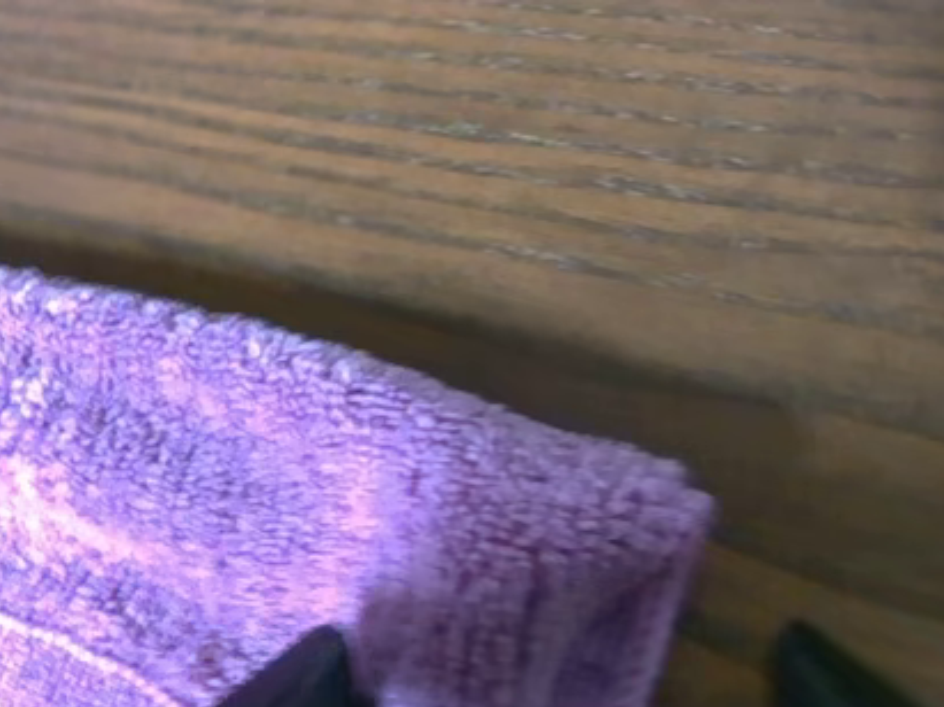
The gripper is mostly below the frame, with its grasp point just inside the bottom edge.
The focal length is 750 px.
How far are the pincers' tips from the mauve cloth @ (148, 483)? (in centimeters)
approximately 6.6 cm

